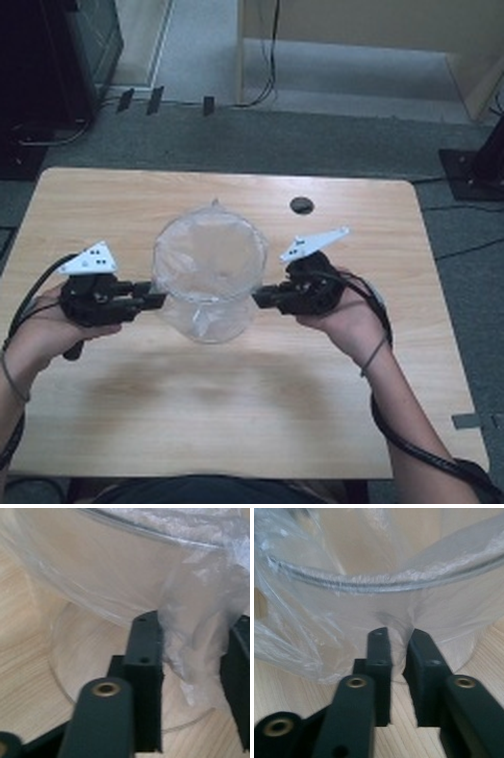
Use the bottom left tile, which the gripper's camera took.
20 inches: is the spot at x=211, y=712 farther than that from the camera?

nope

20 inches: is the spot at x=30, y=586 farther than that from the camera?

nope

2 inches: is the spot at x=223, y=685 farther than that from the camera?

yep

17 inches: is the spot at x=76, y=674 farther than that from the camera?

nope

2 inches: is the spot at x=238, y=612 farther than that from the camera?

yep

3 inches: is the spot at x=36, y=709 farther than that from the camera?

yep

